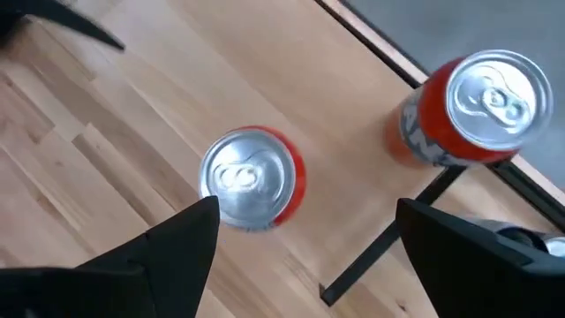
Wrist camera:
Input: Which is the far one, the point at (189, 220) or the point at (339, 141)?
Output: point at (339, 141)
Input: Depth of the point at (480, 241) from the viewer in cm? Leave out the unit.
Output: 7.1
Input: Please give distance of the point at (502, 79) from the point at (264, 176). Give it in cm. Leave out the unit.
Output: 14.1
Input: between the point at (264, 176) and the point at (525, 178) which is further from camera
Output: point at (525, 178)
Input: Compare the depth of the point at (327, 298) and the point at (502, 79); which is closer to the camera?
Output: point at (502, 79)
